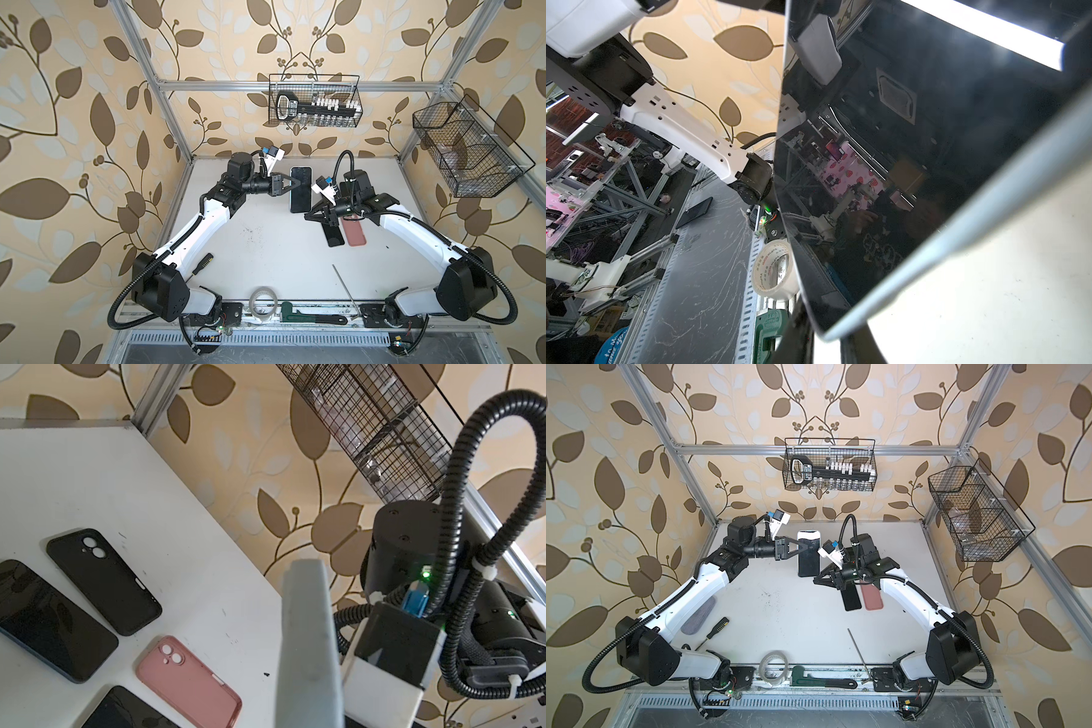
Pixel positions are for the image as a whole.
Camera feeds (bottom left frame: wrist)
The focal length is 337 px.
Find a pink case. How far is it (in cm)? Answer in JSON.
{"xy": [191, 686], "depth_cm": 46.7}
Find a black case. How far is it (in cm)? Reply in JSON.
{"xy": [104, 581], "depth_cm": 45.5}
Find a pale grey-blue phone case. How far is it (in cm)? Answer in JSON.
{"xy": [307, 659], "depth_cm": 6.5}
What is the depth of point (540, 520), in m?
0.600
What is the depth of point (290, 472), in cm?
71.1
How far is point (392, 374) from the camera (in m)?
0.556
